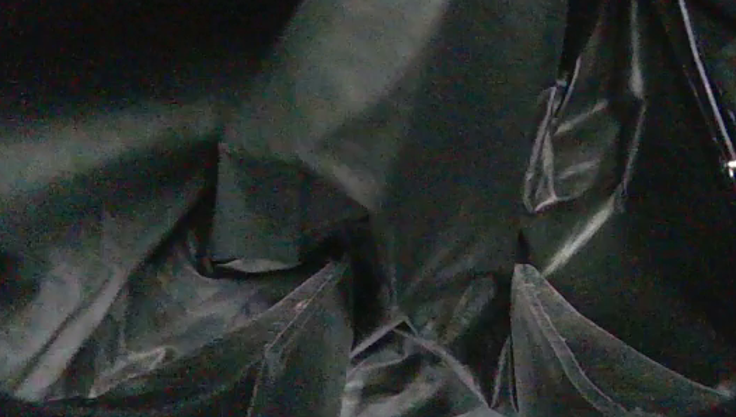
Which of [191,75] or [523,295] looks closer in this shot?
[523,295]

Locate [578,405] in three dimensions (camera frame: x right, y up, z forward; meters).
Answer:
(0.023, -0.022, 0.065)

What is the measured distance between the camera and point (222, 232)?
0.491 ft

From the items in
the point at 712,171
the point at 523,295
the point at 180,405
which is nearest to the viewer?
the point at 180,405

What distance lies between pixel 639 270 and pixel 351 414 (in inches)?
3.31

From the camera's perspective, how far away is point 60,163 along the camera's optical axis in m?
0.155

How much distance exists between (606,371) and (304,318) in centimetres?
5.1

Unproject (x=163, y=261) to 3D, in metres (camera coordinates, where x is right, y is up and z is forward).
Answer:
(-0.051, -0.013, 0.162)

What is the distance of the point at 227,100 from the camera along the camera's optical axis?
156 millimetres

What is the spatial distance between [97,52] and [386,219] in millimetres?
80

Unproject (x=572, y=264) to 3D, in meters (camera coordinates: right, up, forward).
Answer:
(0.054, -0.015, 0.154)

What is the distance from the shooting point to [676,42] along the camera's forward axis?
144 mm

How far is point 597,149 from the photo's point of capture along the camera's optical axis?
0.502 ft

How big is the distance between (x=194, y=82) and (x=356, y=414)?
0.094 m

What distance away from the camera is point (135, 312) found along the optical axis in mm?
164

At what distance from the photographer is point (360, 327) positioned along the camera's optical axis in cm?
15.4

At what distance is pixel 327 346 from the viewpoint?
0.115 m

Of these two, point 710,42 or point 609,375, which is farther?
point 710,42

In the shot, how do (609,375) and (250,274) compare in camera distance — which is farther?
(250,274)

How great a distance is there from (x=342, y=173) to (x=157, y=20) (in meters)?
0.063

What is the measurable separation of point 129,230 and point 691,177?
14.2cm

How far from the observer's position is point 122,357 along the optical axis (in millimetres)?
166

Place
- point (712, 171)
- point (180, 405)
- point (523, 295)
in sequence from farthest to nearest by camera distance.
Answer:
point (712, 171)
point (523, 295)
point (180, 405)
